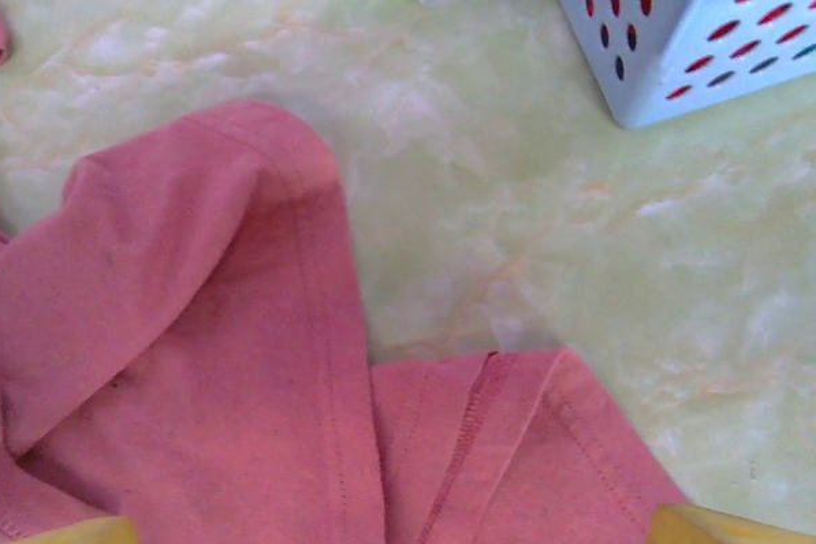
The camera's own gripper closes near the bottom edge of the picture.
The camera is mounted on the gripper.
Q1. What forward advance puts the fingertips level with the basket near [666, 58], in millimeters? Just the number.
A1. 111

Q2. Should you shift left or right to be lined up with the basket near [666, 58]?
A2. right

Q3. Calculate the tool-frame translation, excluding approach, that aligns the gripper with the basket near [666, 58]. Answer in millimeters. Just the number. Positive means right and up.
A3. [84, 80]

